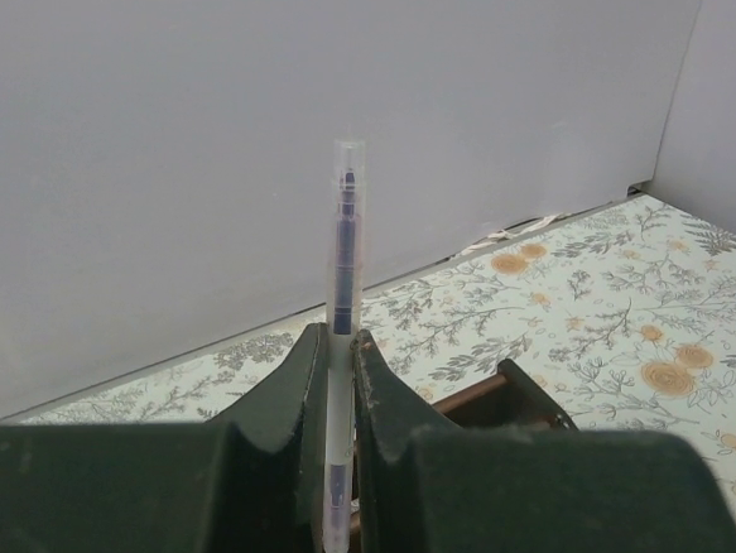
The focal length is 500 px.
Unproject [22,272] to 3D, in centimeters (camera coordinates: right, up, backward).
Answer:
(-30.2, 0.4, -41.3)

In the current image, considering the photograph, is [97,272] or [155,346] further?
[155,346]

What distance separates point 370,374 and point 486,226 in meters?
0.57

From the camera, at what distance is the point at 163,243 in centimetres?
46.2

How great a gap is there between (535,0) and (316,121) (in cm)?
25.5

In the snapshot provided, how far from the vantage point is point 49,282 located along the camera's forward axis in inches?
16.90

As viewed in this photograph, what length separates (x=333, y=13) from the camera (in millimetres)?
418

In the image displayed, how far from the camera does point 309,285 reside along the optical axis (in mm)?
564

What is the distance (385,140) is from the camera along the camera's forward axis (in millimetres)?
512

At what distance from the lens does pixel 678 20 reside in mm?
595

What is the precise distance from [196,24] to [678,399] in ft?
1.61

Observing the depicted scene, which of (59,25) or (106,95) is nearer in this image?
(59,25)

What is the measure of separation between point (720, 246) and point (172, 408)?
615 mm

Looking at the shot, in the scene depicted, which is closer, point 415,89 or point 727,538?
point 727,538

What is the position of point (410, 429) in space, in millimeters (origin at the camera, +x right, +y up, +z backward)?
(6, -23, -75)

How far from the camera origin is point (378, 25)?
1.449 ft

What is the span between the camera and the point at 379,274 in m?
0.60
